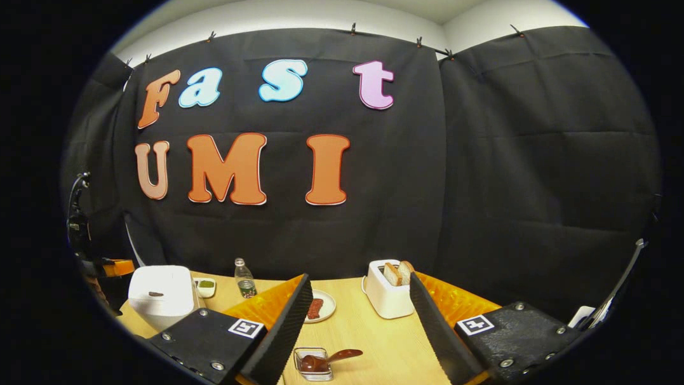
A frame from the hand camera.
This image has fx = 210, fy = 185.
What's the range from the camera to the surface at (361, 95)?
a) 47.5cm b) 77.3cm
b
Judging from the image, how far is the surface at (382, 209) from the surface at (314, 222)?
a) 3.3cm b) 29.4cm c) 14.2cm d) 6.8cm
b
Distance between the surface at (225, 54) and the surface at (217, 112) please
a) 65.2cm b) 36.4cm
b
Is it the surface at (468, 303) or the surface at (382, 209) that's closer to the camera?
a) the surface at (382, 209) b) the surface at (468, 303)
b
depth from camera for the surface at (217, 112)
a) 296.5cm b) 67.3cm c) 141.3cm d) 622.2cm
b
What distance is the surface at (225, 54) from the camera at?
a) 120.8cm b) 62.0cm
b
